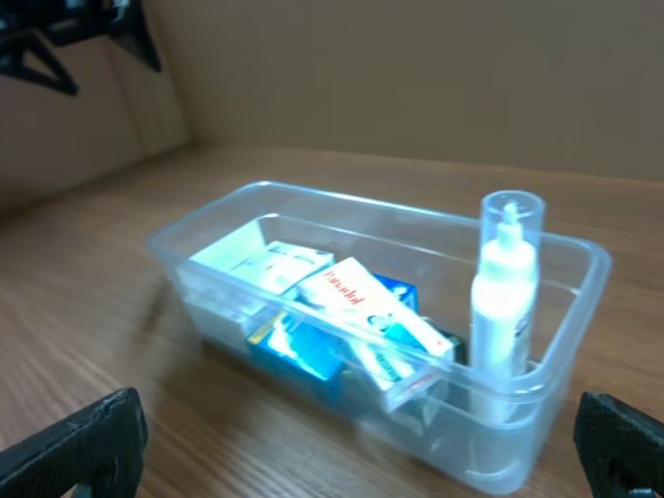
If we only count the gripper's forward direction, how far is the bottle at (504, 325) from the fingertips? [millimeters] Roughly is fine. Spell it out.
one hundred twenty-one millimetres
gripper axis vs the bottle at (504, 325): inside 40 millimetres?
no
